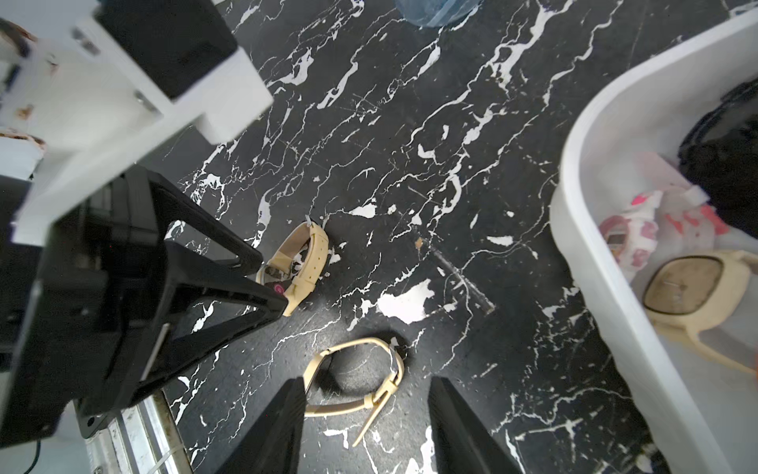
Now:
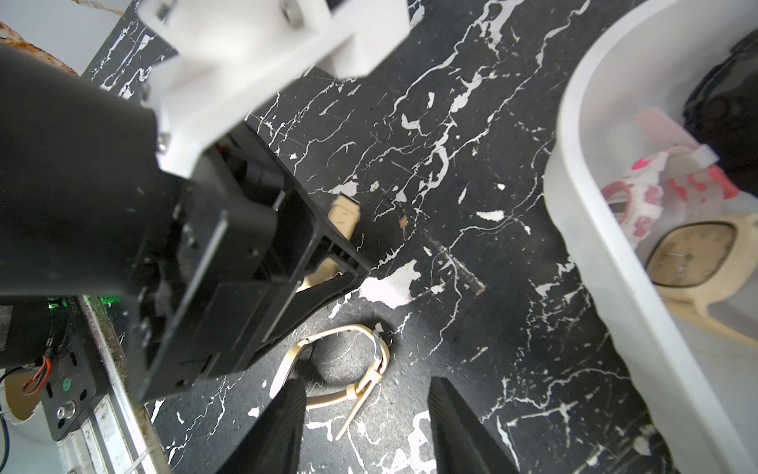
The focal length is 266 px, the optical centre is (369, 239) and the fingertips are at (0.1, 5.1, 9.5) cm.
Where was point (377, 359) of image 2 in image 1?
[393, 371]
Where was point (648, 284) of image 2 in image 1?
[640, 311]
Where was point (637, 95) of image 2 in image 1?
[637, 135]
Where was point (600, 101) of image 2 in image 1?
[601, 142]
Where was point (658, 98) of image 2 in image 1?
[656, 139]
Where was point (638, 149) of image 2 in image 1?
[638, 185]
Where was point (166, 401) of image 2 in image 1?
[190, 404]
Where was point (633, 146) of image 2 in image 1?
[633, 182]
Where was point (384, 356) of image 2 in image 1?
[400, 369]
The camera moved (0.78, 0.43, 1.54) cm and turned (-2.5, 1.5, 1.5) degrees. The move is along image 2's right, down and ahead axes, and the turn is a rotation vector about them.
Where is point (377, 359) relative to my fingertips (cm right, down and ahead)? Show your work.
Same point in image 1: (393, 371)
Lens distortion: small
Corrected for the turn = (393, 371) rotated by (2.5, -1.5, -1.5) degrees = (389, 356)
Parallax in x = 389 - 377 = 12 px
Pixels from centre = 389 - 369 = 20 px
Depth = (focal length * move right - pixels from centre * move ahead) / parallax = (266 * 0.78 - 20 * 1.54) / 12 = (207.48 - 30.8) / 12 = 176.68 / 12 = 14.7 cm
Right of the camera ~ 0.4 cm
Down from the camera ~ 6.2 cm
From the fingertips = (right, down, depth) - fingertips = (0.4, 6.2, 14.7) - (0.1, 5.1, 9.5) = (0.3, 1.1, 5.2) cm
Would the fingertips close on that exact spot? no
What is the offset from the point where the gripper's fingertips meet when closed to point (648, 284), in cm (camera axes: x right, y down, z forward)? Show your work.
Same point in image 1: (640, 311)
Lens distortion: small
Corrected for the turn = (640, 311) rotated by (2.5, -1.5, -1.5) degrees = (625, 290)
Parallax in x = 625 - 648 = -23 px
Pixels from centre = 625 - 369 = 256 px
Depth = (focal length * move right - pixels from centre * move ahead) / parallax = (266 * 0.78 - 256 * 1.54) / (-23) = (207.48 - 394.24) / (-23) = -186.76 / (-23) = 8.1 cm
Right of the camera = (x - centre x) * depth / focal length = (648 - 369) * 8.1 / 266 = 8.5 cm
Down from the camera = (y - centre y) * depth / focal length = (284 - 239) * 8.1 / 266 = 1.4 cm
From the fingertips = (right, down, depth) - fingertips = (8.5, 1.4, 8.1) - (0.1, 5.1, 9.5) = (8.4, -3.7, -1.4) cm
Would the fingertips close on that exact spot? no
